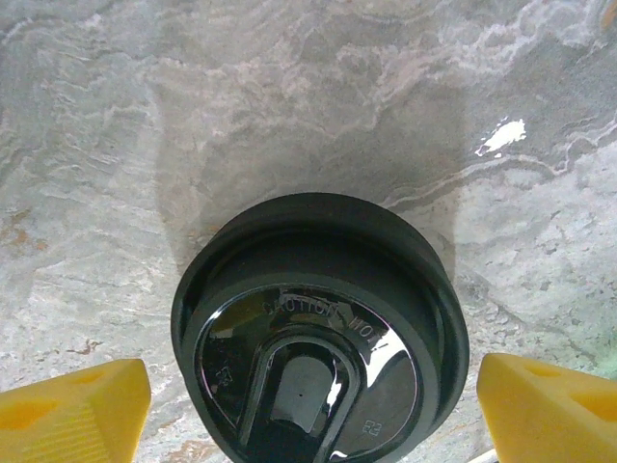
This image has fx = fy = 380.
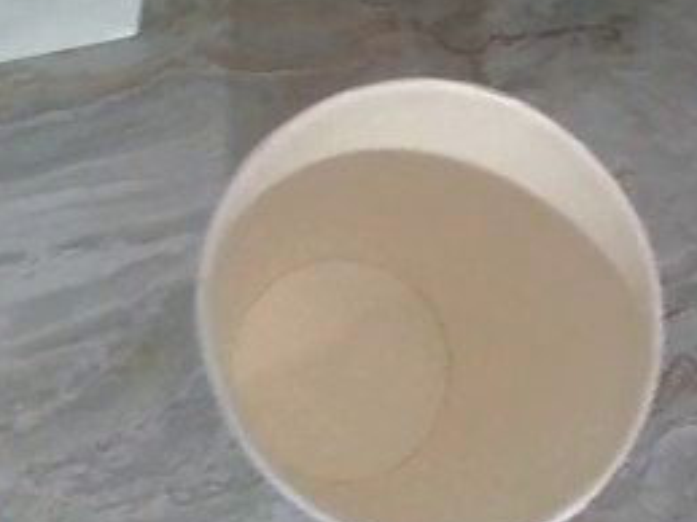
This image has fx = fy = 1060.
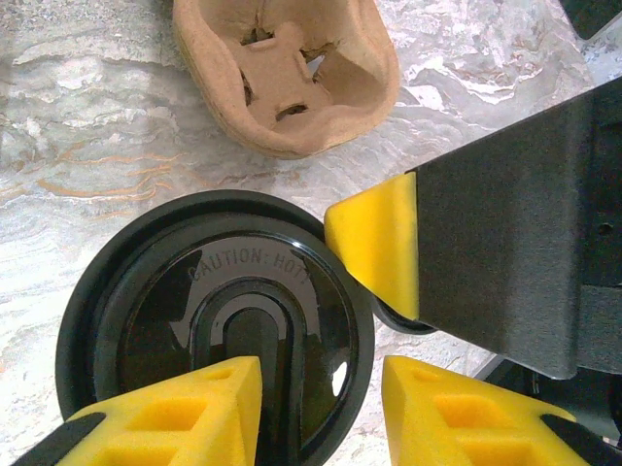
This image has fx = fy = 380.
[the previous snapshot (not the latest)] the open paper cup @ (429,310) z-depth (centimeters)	31
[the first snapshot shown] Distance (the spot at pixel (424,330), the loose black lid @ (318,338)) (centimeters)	3
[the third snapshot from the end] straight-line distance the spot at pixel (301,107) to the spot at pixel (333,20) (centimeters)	2
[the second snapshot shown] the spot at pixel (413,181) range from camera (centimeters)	24
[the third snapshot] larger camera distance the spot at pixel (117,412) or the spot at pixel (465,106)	spot at pixel (465,106)
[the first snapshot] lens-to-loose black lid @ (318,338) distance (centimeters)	9
